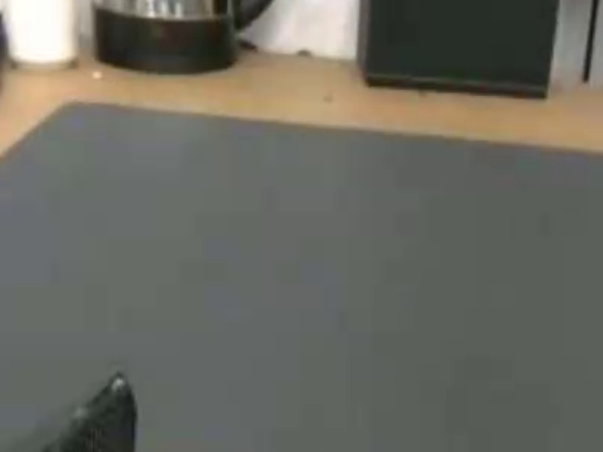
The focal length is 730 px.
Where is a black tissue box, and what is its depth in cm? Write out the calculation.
Pixel: (443, 29)
Edge pixels: (359, 17), (554, 32)
Apparent size = sqrt((554 - 359)**2 + (32 - 17)**2) = 196 px
True size ~ 20.9 cm
Depth = focal length * true size / apparent size = 730 * 20.9 / 196 = 77.8 cm
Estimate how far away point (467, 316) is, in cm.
38.1
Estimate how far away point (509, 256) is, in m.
0.445
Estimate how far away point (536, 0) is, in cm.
75.9
